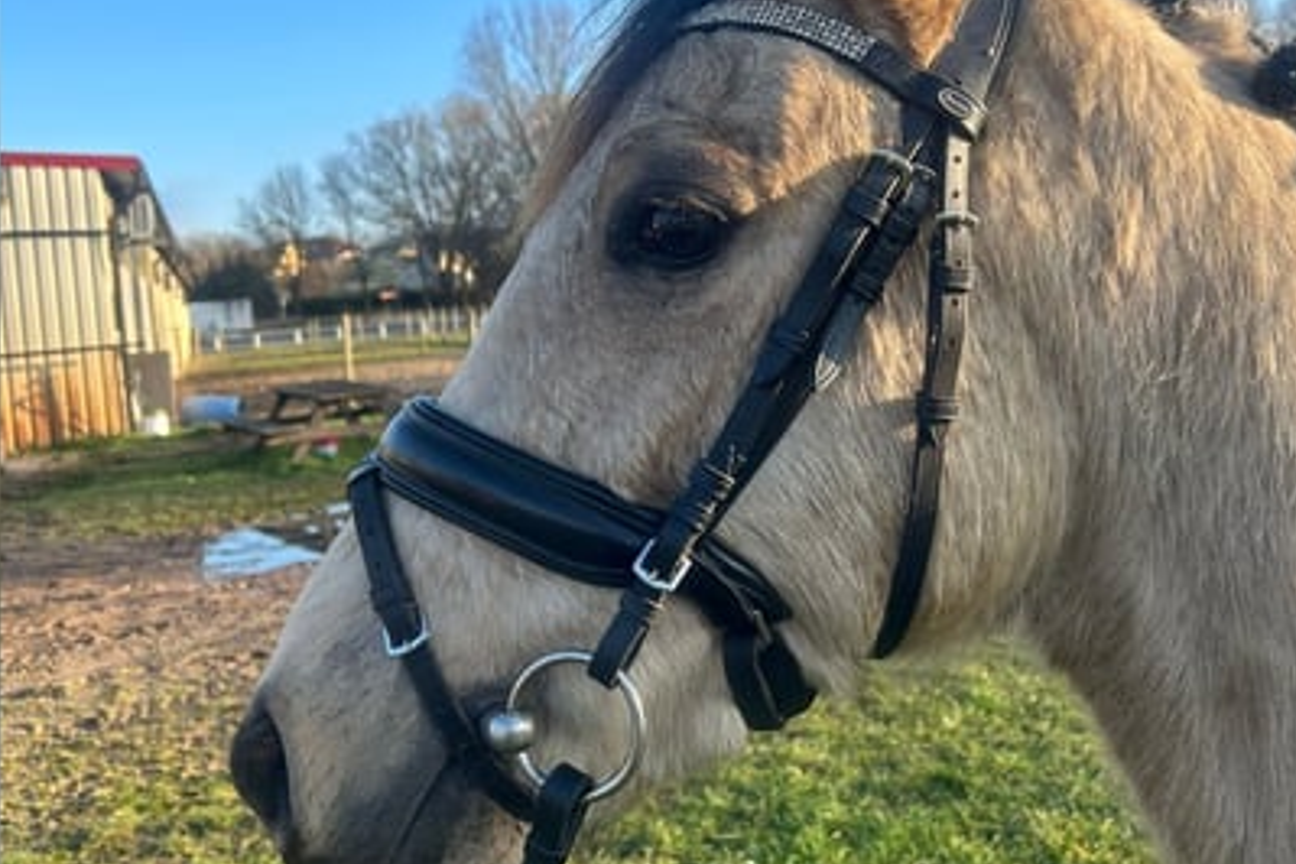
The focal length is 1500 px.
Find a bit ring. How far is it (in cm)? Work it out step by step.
Pixel: (625, 699)
Opposite edges: (524, 670), (635, 768)
Span in the image = √((635 − 524)² + (768 − 670)²) = 148 px
Actual span ≈ 6.9 cm
Distance from the camera = focal length × actual span ÷ span in the image = 1500 × 6.9 ÷ 148 = 69.9 cm
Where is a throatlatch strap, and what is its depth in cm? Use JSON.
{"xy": [950, 274], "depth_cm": 69.3}
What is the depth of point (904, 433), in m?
0.70
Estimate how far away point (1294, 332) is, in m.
0.68
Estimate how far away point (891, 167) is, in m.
0.69
